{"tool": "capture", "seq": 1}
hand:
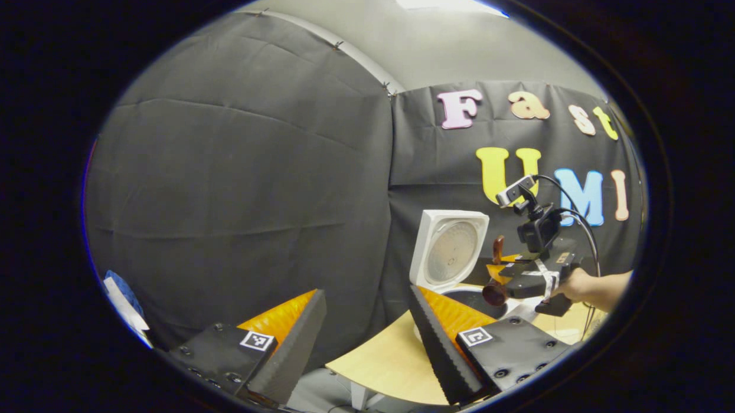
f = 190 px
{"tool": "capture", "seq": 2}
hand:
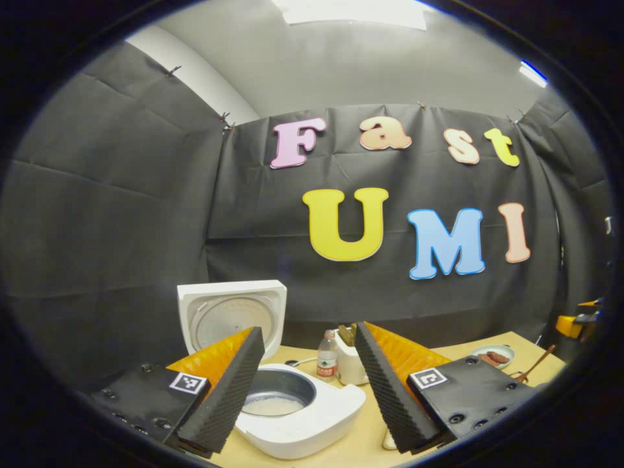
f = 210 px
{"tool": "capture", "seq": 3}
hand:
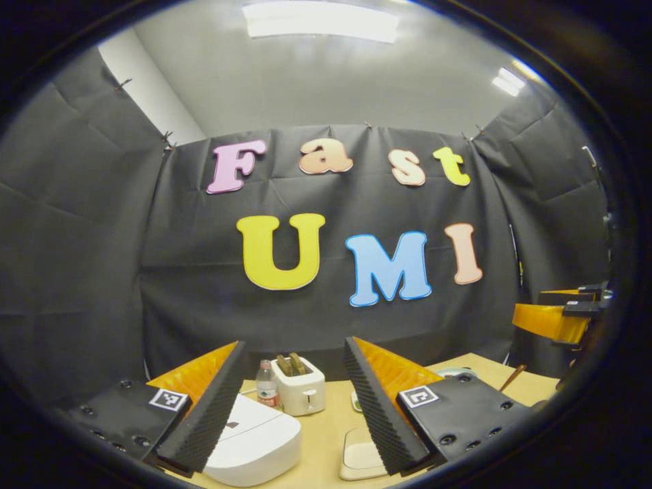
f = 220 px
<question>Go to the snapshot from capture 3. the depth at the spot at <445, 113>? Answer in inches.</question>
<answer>66.7</answer>
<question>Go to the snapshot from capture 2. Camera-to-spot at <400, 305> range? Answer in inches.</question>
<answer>28.3</answer>
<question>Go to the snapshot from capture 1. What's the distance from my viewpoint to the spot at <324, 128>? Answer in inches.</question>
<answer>28.3</answer>
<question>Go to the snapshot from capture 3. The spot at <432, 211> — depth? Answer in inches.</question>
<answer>33.3</answer>
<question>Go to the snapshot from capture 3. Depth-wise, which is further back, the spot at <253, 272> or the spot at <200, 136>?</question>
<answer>spot at <200, 136></answer>
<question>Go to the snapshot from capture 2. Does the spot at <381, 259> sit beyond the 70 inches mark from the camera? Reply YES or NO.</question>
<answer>NO</answer>
